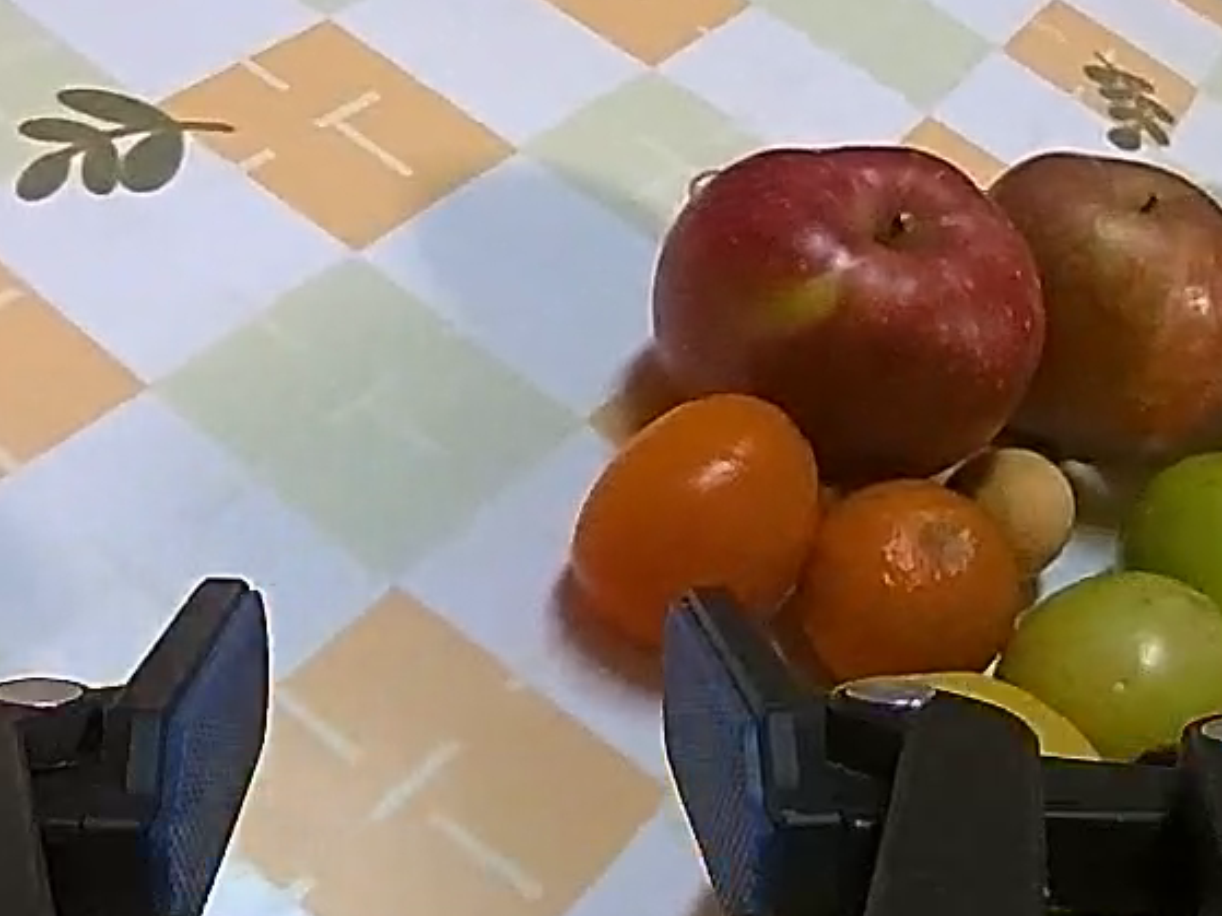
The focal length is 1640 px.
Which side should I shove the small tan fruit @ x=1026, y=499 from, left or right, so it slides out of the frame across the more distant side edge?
Right.
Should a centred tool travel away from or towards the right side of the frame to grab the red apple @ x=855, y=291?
Towards.
